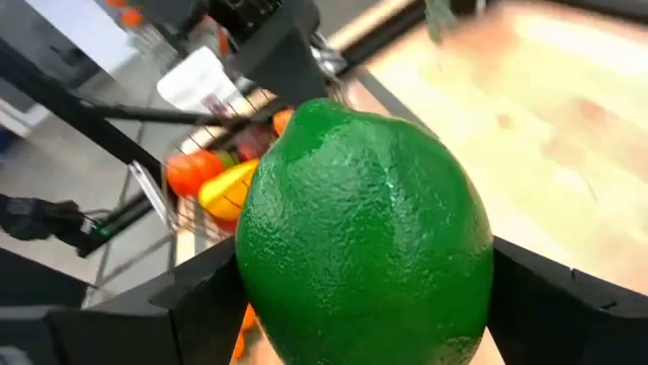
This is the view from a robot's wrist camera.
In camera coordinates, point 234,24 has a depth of 18.9 cm.
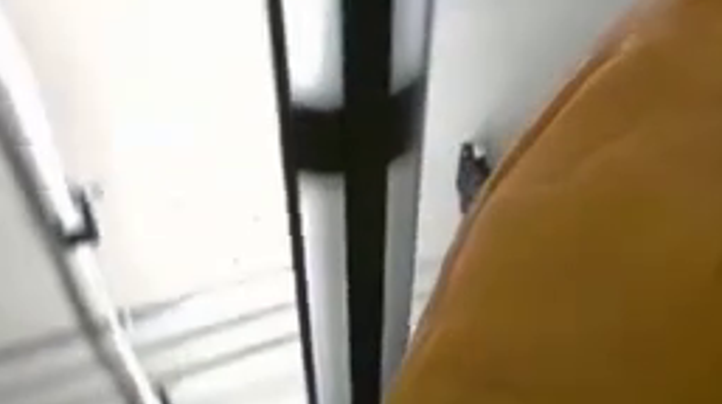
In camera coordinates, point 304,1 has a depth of 110.6 cm.
